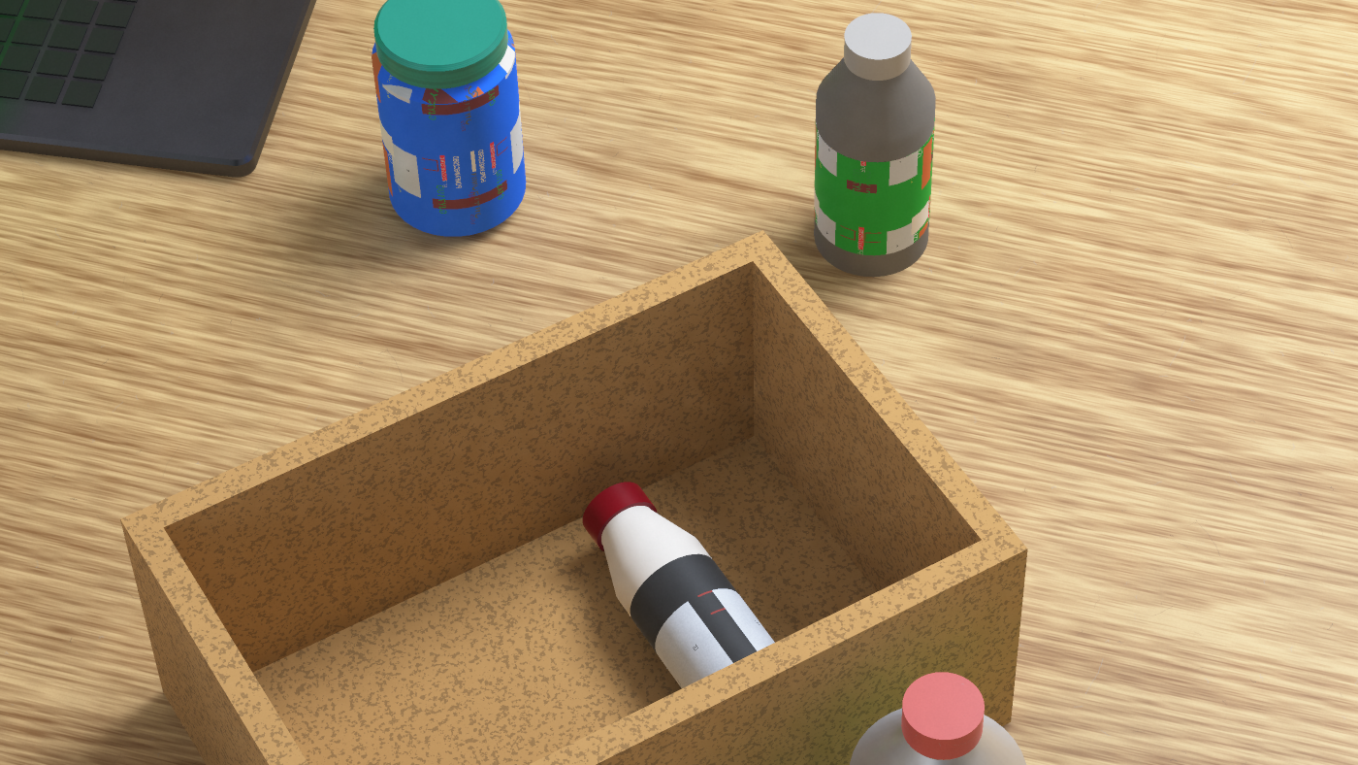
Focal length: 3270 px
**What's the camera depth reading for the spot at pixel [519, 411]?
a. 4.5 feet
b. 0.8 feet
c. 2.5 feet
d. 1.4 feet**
a

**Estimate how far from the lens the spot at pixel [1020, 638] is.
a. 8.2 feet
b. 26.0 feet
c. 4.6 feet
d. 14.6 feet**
c

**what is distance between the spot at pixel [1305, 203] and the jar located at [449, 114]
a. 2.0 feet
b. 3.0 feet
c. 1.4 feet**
c

